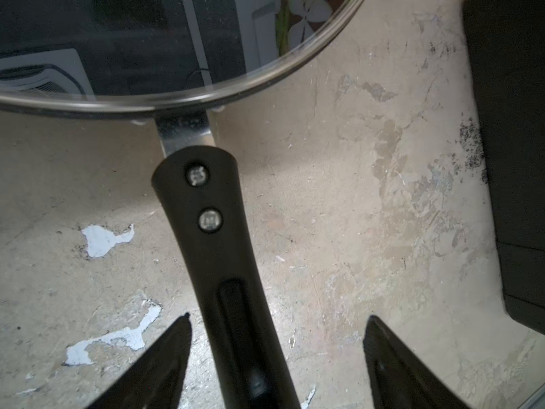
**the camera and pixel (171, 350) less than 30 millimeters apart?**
no

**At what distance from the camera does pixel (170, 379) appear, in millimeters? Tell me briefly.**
In this image, the depth of pixel (170, 379) is roughly 79 millimeters.

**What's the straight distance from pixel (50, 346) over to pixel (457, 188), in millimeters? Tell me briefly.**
The direct distance between pixel (50, 346) and pixel (457, 188) works out to 395 millimeters.

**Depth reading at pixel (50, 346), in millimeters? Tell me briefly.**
Pixel (50, 346) is at a depth of 156 millimeters.

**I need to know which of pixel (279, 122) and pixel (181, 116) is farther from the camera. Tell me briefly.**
Between pixel (279, 122) and pixel (181, 116), the one lying at greater depth is pixel (279, 122).

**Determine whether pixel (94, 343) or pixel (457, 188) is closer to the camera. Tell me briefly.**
Between pixel (457, 188) and pixel (94, 343), the nearer to the camera turns out to be pixel (94, 343).

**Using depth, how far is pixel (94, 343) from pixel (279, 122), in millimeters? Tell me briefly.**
The Euclidean distance from pixel (94, 343) to pixel (279, 122) measures 203 millimeters.

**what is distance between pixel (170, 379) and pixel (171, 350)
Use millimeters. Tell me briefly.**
The real-world distance between pixel (170, 379) and pixel (171, 350) is approximately 10 millimeters.

